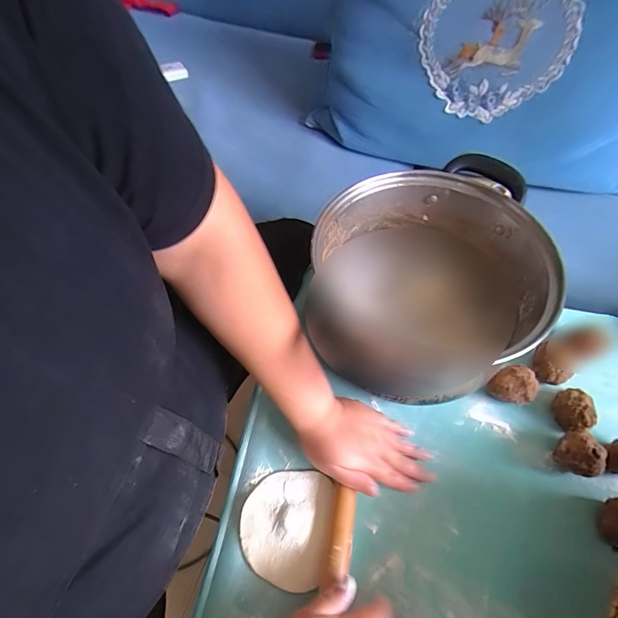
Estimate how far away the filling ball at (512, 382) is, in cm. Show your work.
Edges: (485, 385), (539, 385)
True span ≈ 6.5 cm
Apparent span = 539 - 485 = 54 px
Focal length ≈ 370 px
Depth = focal length * true span / apparent span = 370 * 6.5 / 54 = 44.5 cm
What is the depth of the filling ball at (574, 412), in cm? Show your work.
Edges: (550, 409), (596, 409)
True span ≈ 5.4 cm
Apparent span = 596 - 550 = 46 px
Depth = focal length * true span / apparent span = 370 * 5.4 / 46 = 43.4 cm
